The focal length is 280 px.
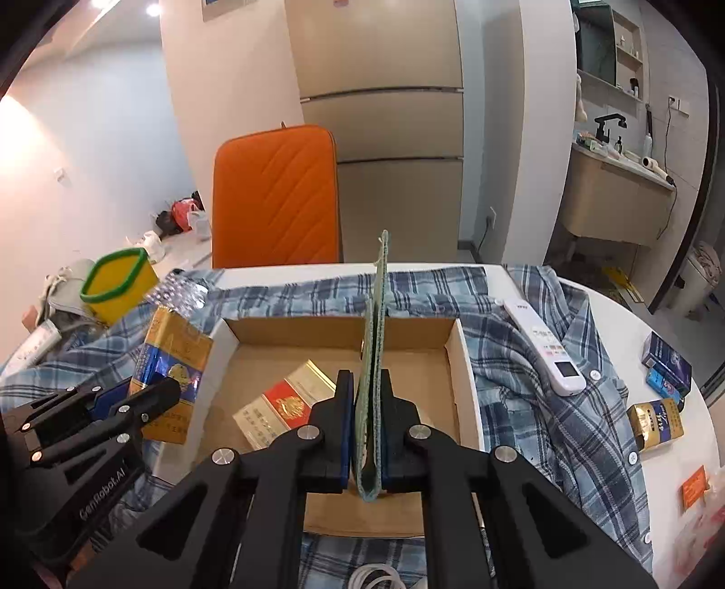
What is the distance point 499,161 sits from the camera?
3.363 feet

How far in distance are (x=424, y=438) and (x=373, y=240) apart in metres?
1.045

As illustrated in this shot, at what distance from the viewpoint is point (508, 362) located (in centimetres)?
23.7

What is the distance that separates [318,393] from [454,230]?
3.121ft

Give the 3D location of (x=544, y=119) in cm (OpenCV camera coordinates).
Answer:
(66.8, -68.4, 68.3)

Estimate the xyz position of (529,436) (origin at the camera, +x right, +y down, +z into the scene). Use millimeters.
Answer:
(141, 111, 185)

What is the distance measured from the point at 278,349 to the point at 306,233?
0.305 meters

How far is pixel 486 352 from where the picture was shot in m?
0.254

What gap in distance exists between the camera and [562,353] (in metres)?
0.217

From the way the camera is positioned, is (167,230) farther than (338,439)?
Yes

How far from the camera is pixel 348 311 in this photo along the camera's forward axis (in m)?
0.316

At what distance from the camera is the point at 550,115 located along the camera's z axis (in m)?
0.663

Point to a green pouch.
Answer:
(375, 363)

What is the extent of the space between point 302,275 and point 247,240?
1.019 ft

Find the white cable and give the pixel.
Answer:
[374,578]

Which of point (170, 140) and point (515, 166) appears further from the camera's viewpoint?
point (170, 140)

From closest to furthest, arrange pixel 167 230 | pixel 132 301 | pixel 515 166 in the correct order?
pixel 132 301, pixel 515 166, pixel 167 230

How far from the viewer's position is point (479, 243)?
1437 millimetres

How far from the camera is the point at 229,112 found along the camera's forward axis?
1110 millimetres
